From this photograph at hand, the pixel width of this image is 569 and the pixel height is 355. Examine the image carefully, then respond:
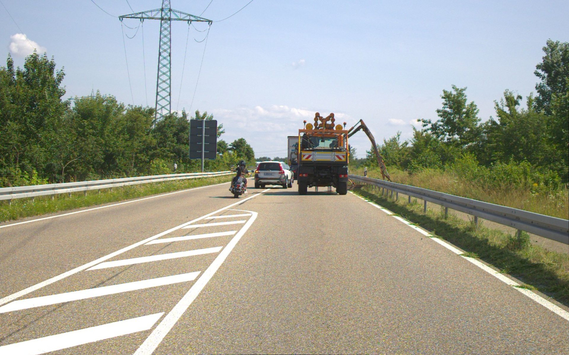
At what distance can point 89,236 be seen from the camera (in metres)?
19.5

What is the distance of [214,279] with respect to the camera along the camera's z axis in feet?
42.0

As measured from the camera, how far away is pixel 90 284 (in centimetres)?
1219

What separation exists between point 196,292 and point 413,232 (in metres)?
10.4

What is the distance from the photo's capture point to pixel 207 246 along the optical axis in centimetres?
1747

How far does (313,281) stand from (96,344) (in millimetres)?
4725

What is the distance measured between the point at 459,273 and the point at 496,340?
5.07 metres

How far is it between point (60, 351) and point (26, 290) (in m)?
3.39

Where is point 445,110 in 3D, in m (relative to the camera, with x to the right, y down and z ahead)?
(10.93, -4.22, 68.11)

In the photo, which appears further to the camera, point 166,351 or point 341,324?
point 341,324

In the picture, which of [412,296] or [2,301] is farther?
[412,296]

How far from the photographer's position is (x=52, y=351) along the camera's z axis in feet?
27.5

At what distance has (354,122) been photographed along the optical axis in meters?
48.3

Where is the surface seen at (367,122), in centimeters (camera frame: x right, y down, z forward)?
(431, -259, 5165)

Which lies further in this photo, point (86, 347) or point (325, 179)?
point (325, 179)

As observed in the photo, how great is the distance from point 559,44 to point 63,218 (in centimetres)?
4784

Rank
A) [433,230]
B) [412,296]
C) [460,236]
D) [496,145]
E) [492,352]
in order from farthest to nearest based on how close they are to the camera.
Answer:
[496,145] → [433,230] → [460,236] → [412,296] → [492,352]

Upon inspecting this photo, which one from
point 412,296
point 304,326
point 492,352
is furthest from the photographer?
point 412,296

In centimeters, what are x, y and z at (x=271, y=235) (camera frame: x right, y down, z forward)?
(-21, 121, 2001)

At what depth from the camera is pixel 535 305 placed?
10.7 m

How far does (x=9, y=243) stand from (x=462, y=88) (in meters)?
53.6

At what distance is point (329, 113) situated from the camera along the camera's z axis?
48.4 metres

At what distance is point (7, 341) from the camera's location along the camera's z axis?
8374 mm
